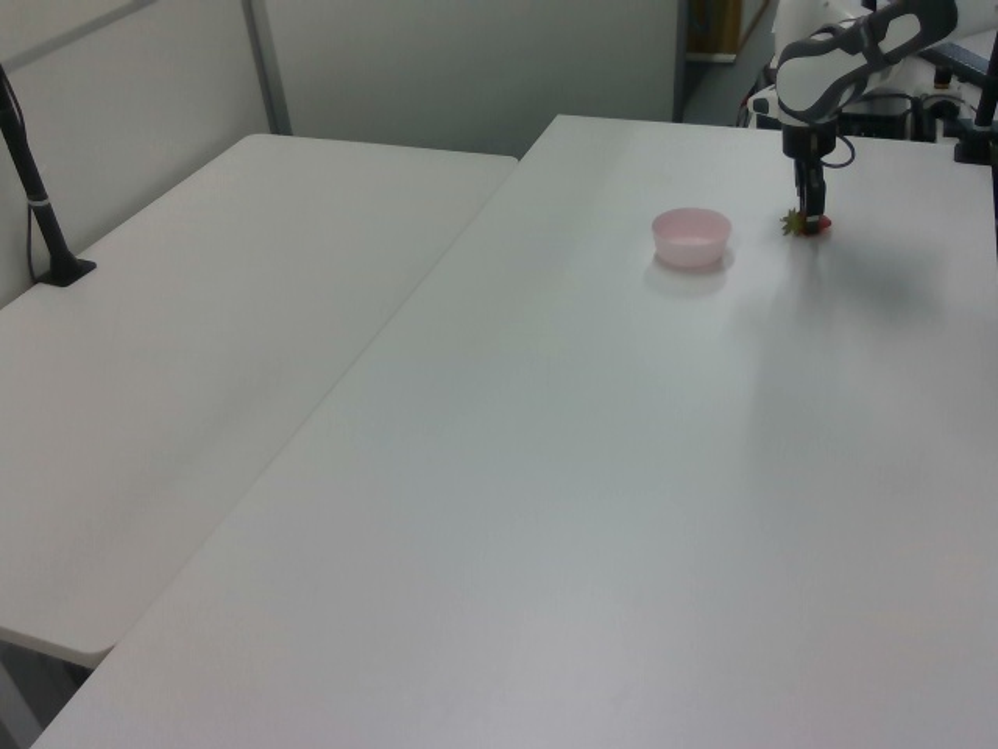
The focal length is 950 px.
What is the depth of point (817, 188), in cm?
136.3
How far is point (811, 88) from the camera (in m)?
1.18
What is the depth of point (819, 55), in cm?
115.8
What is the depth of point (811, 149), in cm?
136.0
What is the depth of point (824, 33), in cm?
120.2
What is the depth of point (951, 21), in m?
1.03
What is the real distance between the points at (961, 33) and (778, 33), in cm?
28.5
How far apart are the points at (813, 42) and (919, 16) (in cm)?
15.0
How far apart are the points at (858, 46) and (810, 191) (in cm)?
28.1
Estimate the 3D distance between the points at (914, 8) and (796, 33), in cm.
23.2
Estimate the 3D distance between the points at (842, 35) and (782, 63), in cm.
9.3
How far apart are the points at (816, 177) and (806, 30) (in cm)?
21.1
